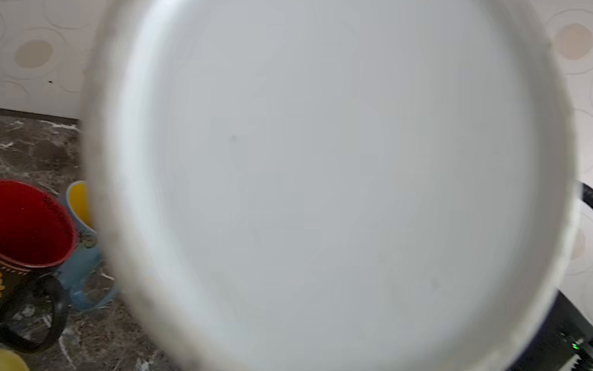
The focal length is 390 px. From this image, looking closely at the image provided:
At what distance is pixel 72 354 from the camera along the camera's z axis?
479 mm

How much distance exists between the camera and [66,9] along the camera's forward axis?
0.61 meters

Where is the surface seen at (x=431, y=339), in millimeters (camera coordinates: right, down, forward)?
(16, 17, 49)

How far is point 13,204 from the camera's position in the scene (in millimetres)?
427

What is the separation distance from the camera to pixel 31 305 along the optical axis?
0.48m

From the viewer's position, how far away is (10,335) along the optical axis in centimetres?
40.3

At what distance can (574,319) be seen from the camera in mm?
235

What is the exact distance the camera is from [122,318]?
56.9cm

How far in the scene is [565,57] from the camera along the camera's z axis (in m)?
0.65

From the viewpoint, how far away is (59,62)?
681mm
